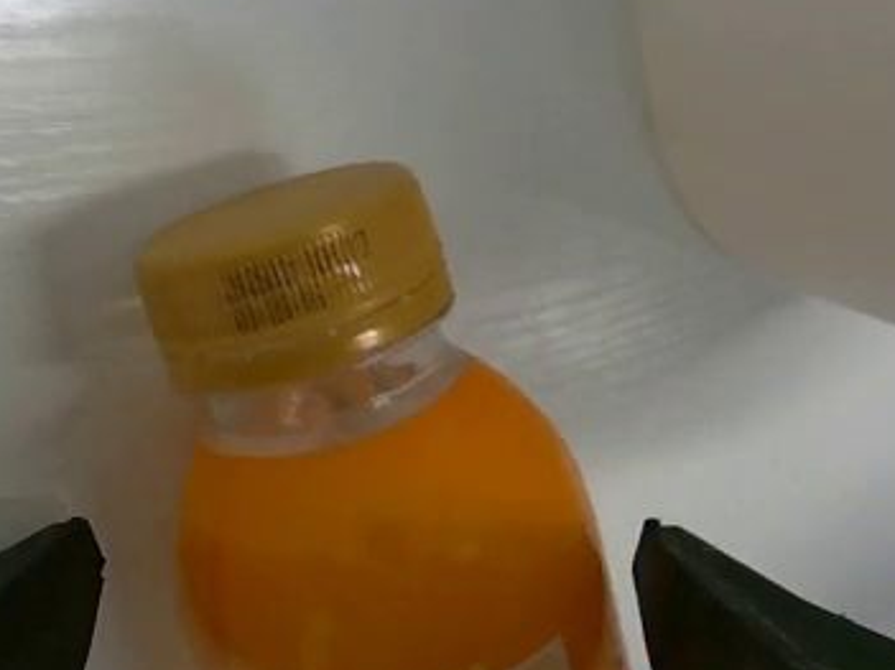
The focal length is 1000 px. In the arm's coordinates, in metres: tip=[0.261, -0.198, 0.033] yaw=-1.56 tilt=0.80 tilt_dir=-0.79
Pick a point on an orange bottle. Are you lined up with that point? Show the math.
Orange bottle: pixel (411, 622)
Spot straight below the gripper: (362, 543)
Error right in the picture ≈ -0.014 m (measured in the arm's xy plane; from this camera angle, the point appears right of the landing spot)
Error up in the picture ≈ 0.007 m (measured in the arm's xy plane; from this camera angle, the point appears below the landing spot)
Picture right, in the arm's axes = (cos(yaw), sin(yaw)) = (cos(-1.56), sin(-1.56)) = (0.011, -1.000)
Picture up, in the arm's axes = (-sin(yaw), cos(yaw)) = (1.000, 0.011)
Move = error right × picture right + error up × picture up = -0.014 × (0.011, -1.000) + 0.007 × (1.000, 0.011) = (0.007, 0.014) m
New position = tip + move = (0.261, -0.198) + (0.007, 0.014) = (0.268, -0.184) m
Length of the move = √(0.007² + 0.014²) = 0.016 m
Lined up (within 0.02 m)? 0.016 < 0.02, so yes
